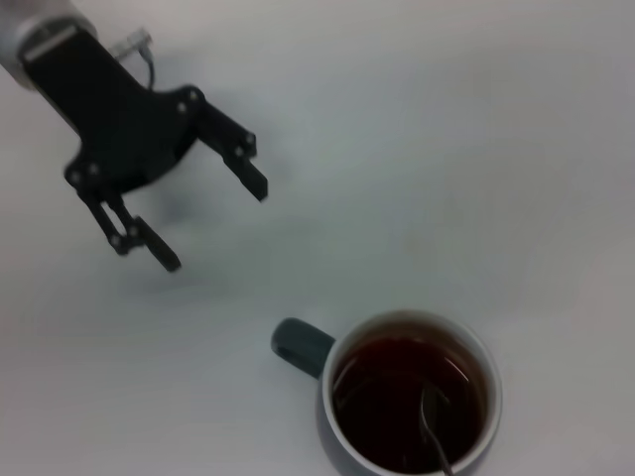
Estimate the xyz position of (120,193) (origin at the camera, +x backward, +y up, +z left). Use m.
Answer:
(-0.342, 0.026, 0.115)

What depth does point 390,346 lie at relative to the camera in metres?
0.300

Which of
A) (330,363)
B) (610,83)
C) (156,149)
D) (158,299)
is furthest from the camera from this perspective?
(610,83)

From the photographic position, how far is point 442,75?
1.461ft

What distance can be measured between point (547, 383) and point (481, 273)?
2.92 inches

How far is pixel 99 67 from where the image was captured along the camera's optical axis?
0.355 m

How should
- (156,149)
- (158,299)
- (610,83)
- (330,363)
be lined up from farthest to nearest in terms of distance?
(610,83), (158,299), (156,149), (330,363)

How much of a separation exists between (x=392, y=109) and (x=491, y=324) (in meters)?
0.170

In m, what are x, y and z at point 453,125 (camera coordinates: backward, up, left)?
(-0.426, 0.081, -0.092)

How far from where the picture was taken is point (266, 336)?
1.199ft

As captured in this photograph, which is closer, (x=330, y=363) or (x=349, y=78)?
(x=330, y=363)

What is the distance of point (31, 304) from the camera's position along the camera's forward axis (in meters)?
0.383

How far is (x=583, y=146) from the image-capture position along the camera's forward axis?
412mm

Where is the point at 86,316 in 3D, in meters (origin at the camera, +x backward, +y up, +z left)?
(-0.377, -0.048, 0.148)

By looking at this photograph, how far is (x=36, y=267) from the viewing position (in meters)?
0.394

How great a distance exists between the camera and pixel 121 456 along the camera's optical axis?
0.340 metres

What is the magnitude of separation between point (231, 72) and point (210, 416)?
254 millimetres

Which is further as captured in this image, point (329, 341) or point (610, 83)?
point (610, 83)

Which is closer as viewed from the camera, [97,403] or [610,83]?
[97,403]

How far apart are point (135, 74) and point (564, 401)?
37.2 cm

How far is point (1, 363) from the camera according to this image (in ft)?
1.205

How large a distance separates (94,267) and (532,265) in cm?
27.9

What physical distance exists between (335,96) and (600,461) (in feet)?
0.949
